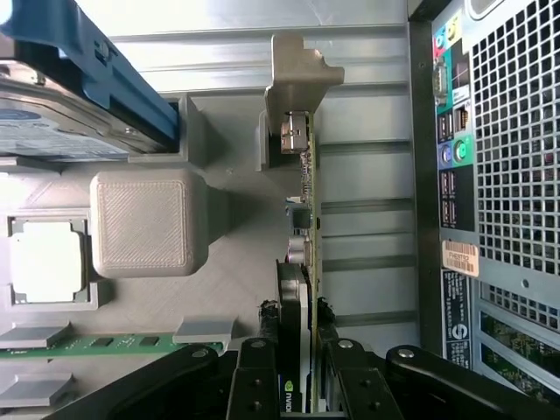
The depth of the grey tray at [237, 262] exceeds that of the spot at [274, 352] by thirteen centimetres.
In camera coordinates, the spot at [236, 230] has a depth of twenty-three centimetres.
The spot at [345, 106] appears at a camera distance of twenty-four centimetres.
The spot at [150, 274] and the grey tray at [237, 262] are fourteen centimetres apart.
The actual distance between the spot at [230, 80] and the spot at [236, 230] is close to ten centimetres.
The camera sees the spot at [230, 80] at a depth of twenty-four centimetres.
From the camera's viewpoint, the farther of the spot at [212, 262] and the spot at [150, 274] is the spot at [212, 262].
